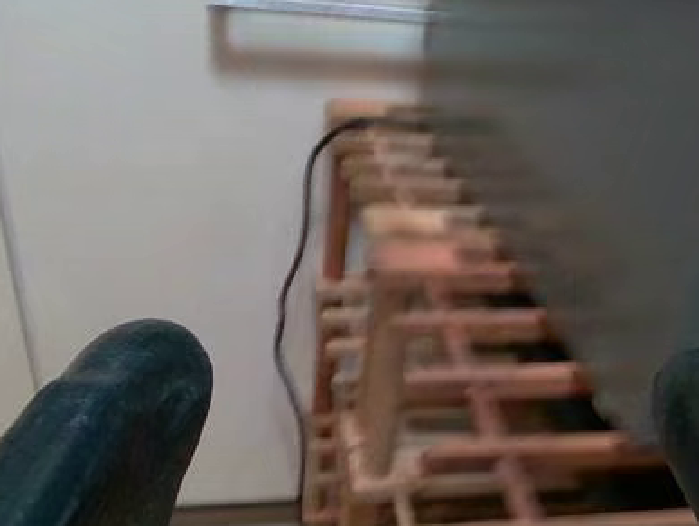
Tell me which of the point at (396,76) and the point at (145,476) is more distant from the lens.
The point at (396,76).
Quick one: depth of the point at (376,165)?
0.593m.
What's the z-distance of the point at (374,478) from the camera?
0.456m.
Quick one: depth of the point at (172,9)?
0.610m.
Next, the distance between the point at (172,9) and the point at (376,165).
0.209m.
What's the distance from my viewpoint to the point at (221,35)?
0.622m.
